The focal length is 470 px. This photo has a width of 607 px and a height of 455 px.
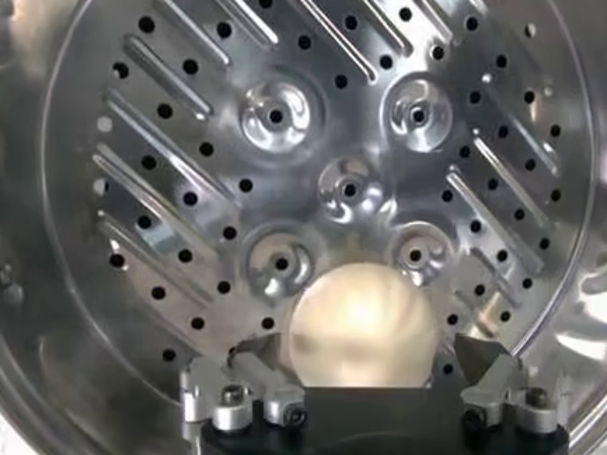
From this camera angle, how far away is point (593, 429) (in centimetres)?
19.3

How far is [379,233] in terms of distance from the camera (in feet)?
0.796

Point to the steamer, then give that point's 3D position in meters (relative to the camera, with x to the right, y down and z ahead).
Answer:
(62,258), at (-0.107, 0.014, 0.217)

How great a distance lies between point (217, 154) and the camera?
0.740ft

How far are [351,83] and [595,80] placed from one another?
0.425 ft

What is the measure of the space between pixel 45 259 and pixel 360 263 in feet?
0.457

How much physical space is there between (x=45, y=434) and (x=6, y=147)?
0.104 meters

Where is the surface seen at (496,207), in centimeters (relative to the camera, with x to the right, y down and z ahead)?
(10.7, -1.1, 24.7)

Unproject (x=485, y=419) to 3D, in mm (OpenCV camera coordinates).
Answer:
(58, 61, 142)

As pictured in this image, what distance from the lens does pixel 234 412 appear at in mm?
143

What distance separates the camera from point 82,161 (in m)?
0.217

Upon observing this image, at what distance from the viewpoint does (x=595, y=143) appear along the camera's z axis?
9.56 inches

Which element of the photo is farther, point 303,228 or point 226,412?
point 303,228

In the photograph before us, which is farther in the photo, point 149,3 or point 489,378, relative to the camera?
point 149,3

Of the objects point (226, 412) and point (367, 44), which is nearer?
point (226, 412)

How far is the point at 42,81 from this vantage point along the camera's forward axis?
19.7cm

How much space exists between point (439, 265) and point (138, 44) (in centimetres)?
18.2

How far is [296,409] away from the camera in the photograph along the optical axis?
14.8cm
